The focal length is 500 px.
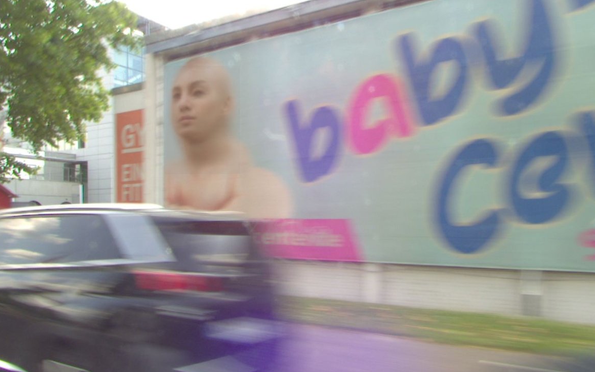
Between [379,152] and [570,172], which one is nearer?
[570,172]

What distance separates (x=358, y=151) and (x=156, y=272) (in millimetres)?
9821

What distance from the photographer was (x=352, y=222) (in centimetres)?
1264

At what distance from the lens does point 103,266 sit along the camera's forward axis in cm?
345

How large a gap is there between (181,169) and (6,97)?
16716 millimetres

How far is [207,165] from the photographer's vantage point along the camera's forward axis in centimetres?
1552

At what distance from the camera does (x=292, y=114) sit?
45.6ft

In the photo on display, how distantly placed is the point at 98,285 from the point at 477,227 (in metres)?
9.22

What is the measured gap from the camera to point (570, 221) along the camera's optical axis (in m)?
9.82

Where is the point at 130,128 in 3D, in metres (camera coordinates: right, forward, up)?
(-6.64, 20.65, 2.17)

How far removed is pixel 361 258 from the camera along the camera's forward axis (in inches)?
490

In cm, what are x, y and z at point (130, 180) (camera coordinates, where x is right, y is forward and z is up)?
(-664, 2049, 19)

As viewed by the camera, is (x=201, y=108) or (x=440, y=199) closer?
(x=440, y=199)

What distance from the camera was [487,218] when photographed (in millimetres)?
10766

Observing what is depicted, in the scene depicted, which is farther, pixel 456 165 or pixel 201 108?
pixel 201 108

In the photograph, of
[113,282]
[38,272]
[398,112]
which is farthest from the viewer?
[398,112]

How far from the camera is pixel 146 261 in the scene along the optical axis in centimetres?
323

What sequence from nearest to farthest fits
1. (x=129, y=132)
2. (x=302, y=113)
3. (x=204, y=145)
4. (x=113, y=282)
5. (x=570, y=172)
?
(x=113, y=282)
(x=570, y=172)
(x=302, y=113)
(x=204, y=145)
(x=129, y=132)

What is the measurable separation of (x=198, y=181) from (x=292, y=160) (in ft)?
11.7

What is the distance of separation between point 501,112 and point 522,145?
0.84 metres

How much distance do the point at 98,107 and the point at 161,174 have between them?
1342 centimetres

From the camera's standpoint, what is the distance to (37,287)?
3611 millimetres

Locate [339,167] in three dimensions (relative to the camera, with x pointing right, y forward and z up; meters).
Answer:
(1.09, 12.94, 0.45)
